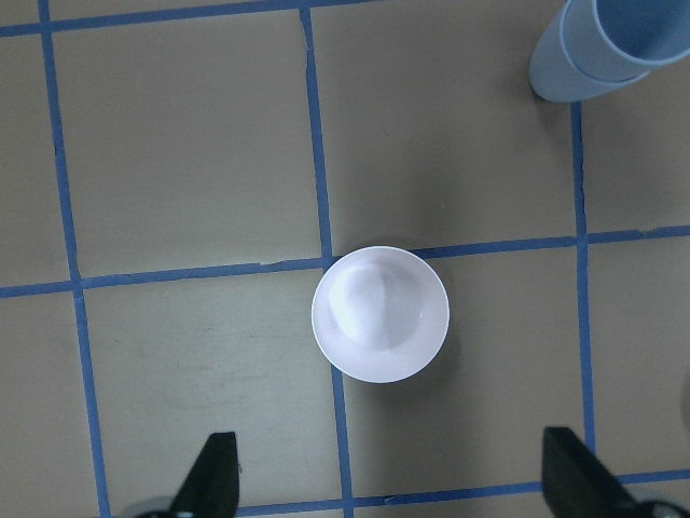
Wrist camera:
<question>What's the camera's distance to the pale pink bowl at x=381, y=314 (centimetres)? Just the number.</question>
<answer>47.2</answer>
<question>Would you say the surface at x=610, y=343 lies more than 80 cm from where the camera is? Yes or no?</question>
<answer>no</answer>
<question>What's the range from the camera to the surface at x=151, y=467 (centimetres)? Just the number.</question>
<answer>49.6</answer>
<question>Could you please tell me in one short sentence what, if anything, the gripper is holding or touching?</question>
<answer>The gripper isn't holding or touching anything.</answer>
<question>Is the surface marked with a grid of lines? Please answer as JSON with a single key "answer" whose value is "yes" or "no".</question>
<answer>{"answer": "yes"}</answer>
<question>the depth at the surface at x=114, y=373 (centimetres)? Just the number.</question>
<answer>48.5</answer>
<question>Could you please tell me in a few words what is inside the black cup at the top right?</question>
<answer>The cup is light blue, not black.</answer>
